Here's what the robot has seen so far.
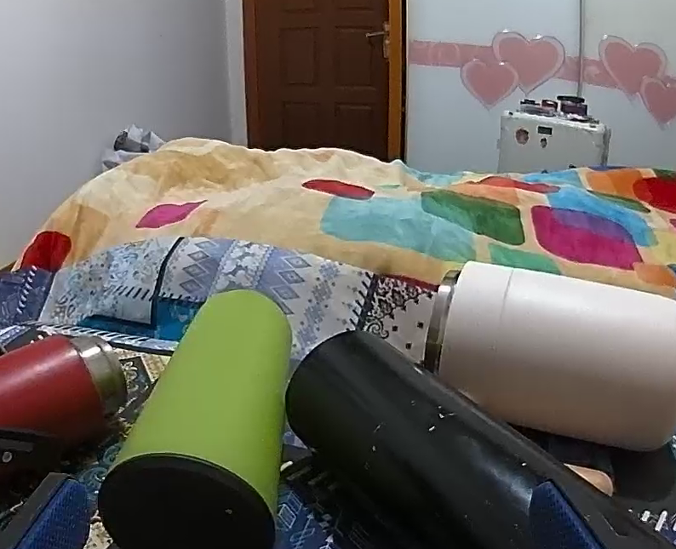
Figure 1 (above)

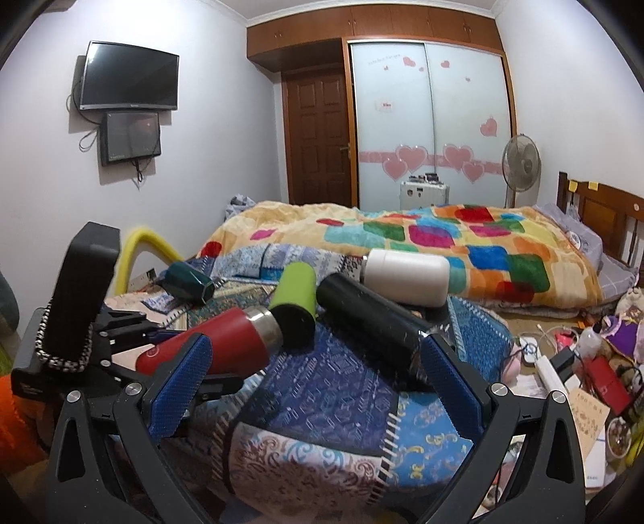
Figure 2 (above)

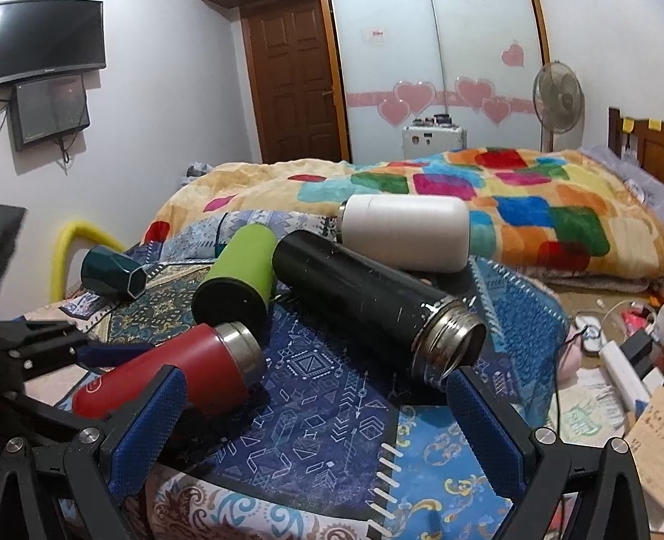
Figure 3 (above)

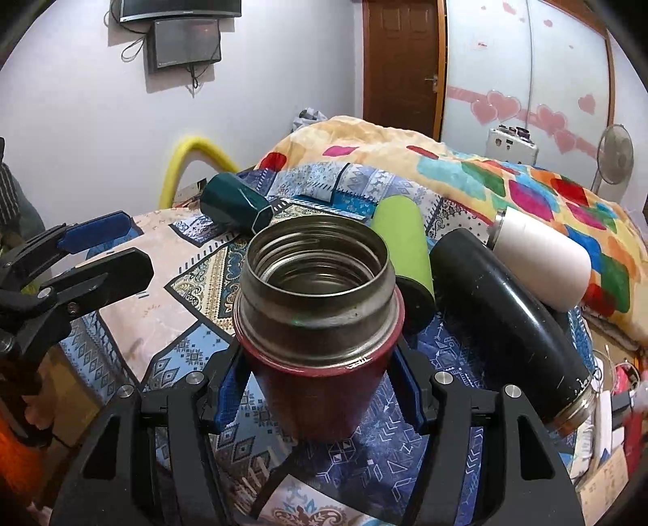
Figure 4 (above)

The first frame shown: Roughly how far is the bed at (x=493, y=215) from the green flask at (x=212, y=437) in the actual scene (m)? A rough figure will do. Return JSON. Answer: {"estimate_m": 0.59}
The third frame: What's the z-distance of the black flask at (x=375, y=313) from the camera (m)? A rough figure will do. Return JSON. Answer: {"estimate_m": 0.20}
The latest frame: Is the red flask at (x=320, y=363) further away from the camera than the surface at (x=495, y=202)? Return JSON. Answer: {"estimate": false}
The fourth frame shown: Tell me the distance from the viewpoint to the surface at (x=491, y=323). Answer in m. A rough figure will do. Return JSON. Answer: {"estimate_m": 0.15}
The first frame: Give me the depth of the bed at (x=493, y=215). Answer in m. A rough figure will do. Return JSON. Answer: {"estimate_m": 0.69}
